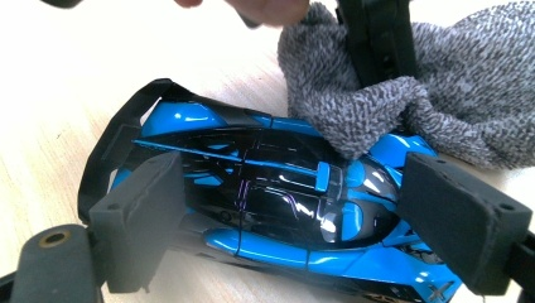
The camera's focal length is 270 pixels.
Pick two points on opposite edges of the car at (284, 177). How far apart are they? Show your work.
Physical size ≈ 6.0 cm
Edge pixels: (261, 269), (299, 120)
Apparent size = √((299 - 261)² + (269 - 120)²) = 154 px
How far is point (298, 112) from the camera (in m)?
0.12
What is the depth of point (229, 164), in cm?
10.1
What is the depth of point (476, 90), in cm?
11.5
